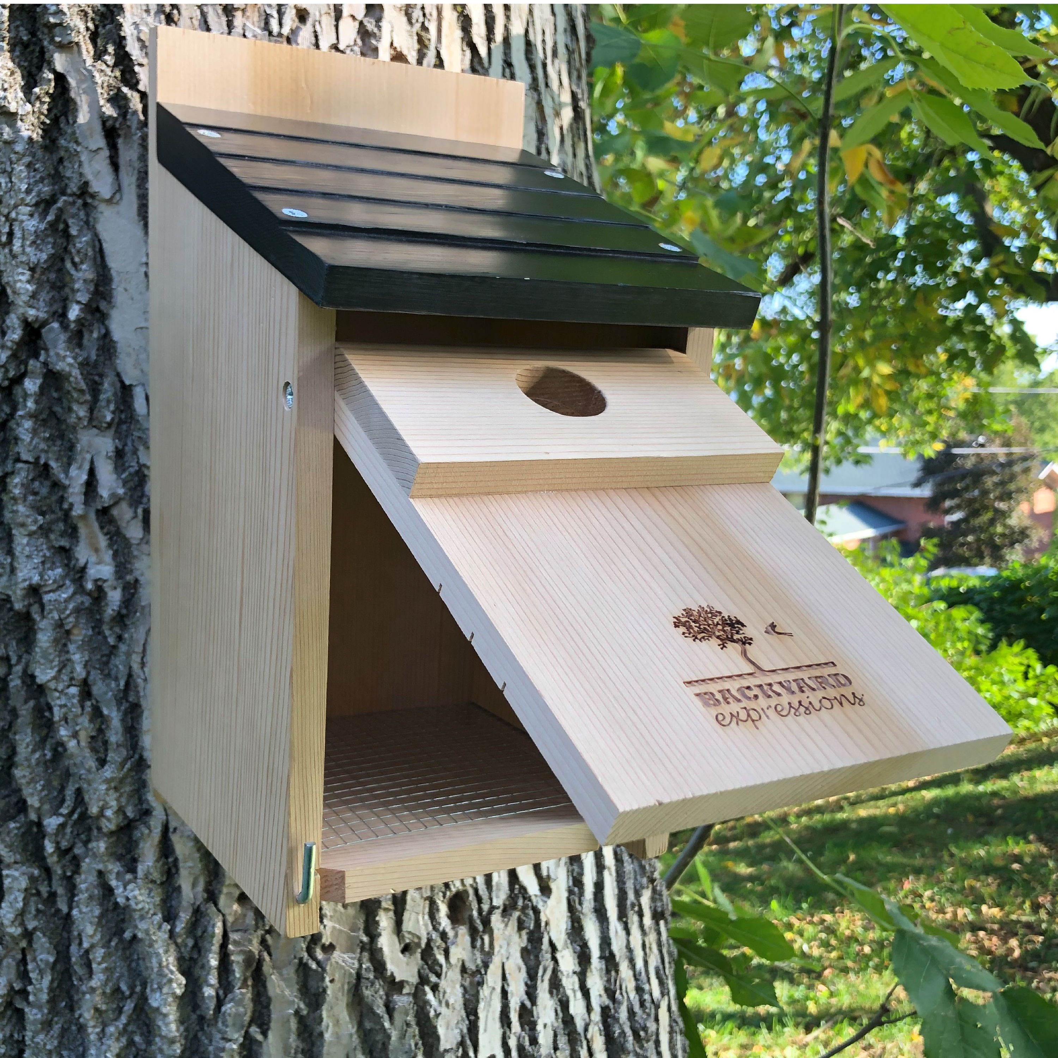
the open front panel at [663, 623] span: 245 mm.
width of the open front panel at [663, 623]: 141 mm.
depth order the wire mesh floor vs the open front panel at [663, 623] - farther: The wire mesh floor.
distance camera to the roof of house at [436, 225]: 643 mm.
